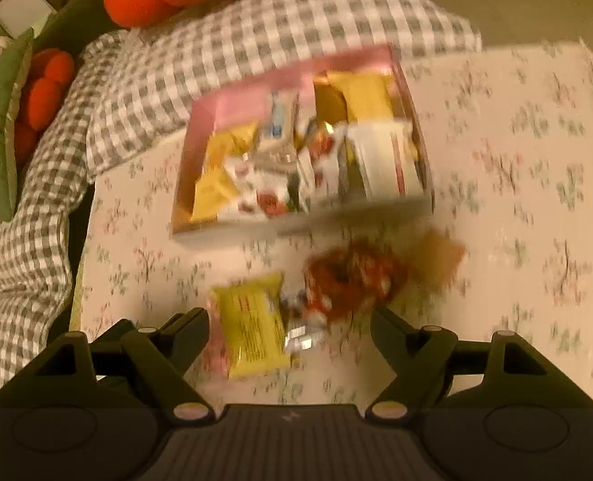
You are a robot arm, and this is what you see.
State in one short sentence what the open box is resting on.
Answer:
The open box is resting on a floral-patterned cloth.
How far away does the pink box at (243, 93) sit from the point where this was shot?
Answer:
The depth is 380 millimeters.
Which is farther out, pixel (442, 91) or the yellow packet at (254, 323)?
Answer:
Pixel (442, 91), it's more distant.
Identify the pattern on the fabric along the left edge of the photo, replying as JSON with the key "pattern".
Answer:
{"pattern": "checked"}
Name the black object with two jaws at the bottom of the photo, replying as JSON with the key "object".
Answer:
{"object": "gripper"}
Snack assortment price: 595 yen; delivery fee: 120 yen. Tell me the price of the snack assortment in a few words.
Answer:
595 yen
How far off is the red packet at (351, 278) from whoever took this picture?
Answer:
258 millimeters, roughly.
